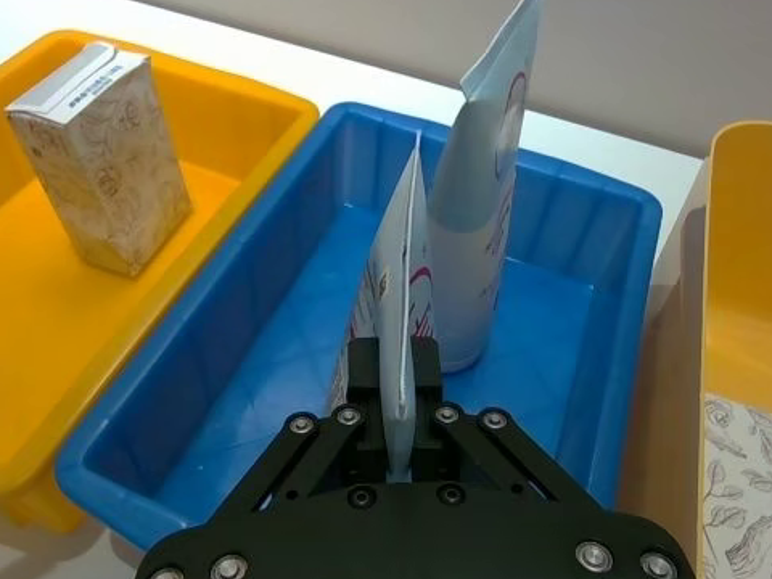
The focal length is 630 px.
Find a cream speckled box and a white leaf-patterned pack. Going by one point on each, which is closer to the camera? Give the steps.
Cream speckled box: pixel (100, 156), depth ≈ 28.3 cm
White leaf-patterned pack: pixel (759, 520), depth ≈ 24.5 cm
Depths: 24.5 < 28.3
Closer to the camera: white leaf-patterned pack
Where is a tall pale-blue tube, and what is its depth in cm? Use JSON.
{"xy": [486, 203], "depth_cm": 21.7}
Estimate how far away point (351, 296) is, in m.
0.344
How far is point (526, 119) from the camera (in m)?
0.472
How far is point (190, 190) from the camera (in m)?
0.387
